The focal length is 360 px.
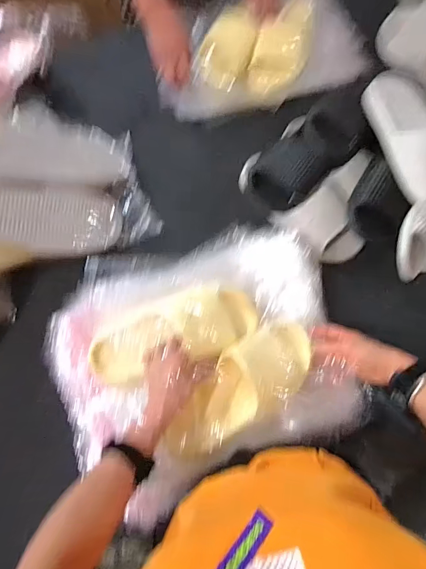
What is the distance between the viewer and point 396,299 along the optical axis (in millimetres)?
671

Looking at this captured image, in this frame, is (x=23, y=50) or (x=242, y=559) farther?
(x=23, y=50)

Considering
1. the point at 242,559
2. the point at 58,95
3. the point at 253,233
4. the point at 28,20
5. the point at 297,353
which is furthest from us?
the point at 58,95

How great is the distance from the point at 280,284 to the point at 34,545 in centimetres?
44.5

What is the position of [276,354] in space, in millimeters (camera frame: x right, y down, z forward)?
(95, 103, 531)

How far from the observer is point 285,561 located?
0.216 meters

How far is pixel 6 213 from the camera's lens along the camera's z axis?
0.640 meters

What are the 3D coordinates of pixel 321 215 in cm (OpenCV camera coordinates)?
(19.5, -12.2, 64.0)

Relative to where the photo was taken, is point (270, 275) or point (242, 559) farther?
point (270, 275)

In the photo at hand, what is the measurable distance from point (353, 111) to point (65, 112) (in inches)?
23.77

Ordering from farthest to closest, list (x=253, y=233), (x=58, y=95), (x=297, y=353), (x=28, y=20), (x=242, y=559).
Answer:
1. (x=58, y=95)
2. (x=28, y=20)
3. (x=253, y=233)
4. (x=297, y=353)
5. (x=242, y=559)

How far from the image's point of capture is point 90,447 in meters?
0.545

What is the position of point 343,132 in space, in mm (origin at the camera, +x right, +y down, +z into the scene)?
(233, -269, 641)

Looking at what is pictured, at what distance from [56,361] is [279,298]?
380 mm

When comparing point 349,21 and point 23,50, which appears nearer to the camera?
point 23,50

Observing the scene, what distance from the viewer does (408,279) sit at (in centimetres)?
61.0

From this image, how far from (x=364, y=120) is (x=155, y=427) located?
1.977 feet

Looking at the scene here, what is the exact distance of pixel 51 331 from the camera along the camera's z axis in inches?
24.22

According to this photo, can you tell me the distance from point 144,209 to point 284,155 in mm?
277

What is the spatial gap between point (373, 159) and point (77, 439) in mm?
673

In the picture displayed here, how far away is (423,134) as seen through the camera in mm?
527

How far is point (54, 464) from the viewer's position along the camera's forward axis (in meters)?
0.782

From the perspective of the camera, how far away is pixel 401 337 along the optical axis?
66.7 centimetres
